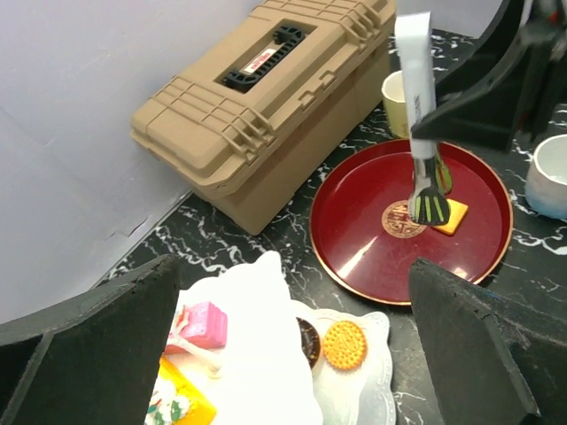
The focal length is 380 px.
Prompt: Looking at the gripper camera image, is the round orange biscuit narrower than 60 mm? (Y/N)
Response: Y

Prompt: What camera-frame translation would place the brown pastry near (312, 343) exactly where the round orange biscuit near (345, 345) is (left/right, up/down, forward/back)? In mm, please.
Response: 34 right, 2 down and 2 back

